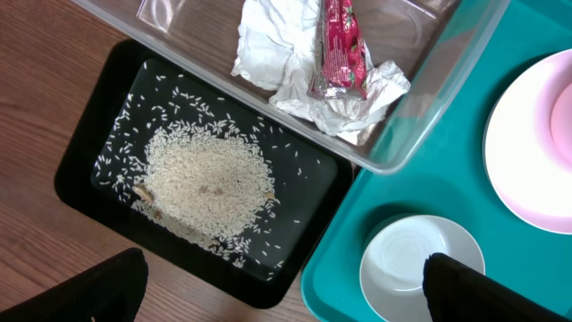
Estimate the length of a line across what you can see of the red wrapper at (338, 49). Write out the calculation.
True size ≈ 4.4 cm
Edge pixels: (315, 49), (364, 49)
Apparent size = 364 − 315 = 49 px
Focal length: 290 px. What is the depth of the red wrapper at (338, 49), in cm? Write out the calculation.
Depth = focal length × true size / apparent size = 290 × 4.4 / 49 = 26.0 cm
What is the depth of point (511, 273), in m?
0.33
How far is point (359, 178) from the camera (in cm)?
30.6
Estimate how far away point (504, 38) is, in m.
0.30
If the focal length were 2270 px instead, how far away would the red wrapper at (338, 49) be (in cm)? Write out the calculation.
Depth = focal length × true size / apparent size = 2270 × 4.4 / 49 = 203.8 cm
